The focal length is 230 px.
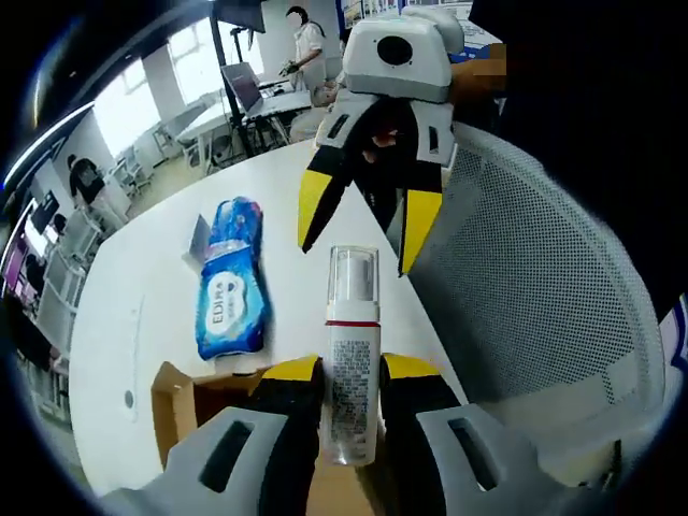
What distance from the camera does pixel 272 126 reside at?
72.83 inches

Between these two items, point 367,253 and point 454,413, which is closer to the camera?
point 454,413

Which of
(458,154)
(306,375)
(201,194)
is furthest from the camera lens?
(201,194)

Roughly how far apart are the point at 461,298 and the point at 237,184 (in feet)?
2.000

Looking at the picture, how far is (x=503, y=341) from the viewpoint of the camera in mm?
223

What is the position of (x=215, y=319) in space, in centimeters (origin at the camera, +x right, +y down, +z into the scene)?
(-20.2, 9.5, 28.1)

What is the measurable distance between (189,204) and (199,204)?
0.055 m

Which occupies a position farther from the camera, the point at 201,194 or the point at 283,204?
the point at 201,194

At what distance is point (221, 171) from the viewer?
2.088 ft

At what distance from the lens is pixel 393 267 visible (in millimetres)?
347

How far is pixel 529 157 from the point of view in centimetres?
17.1

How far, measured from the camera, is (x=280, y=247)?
0.395 metres

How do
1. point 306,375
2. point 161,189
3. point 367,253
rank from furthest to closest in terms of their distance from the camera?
point 161,189 → point 367,253 → point 306,375

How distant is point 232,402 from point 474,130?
452mm

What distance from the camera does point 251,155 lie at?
914 mm

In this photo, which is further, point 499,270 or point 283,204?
point 283,204

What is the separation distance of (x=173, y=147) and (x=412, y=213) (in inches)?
202.23

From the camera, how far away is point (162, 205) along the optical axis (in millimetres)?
588

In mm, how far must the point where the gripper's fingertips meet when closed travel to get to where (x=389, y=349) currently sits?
171

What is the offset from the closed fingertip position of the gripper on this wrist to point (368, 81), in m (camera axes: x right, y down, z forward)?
(0.014, -0.173, 0.001)

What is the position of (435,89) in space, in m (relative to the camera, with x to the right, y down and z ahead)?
(0.057, -0.113, 0.117)

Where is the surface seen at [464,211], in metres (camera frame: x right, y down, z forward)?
(0.149, -0.058, 0.271)

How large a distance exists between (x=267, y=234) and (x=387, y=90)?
356mm

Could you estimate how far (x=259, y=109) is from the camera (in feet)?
2.366

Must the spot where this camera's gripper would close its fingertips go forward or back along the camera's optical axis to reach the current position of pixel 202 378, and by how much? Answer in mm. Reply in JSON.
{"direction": "forward", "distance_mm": 51}

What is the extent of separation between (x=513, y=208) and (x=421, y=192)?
172 millimetres

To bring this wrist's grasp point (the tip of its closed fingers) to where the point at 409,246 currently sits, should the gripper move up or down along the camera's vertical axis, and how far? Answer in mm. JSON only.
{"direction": "up", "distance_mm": 55}
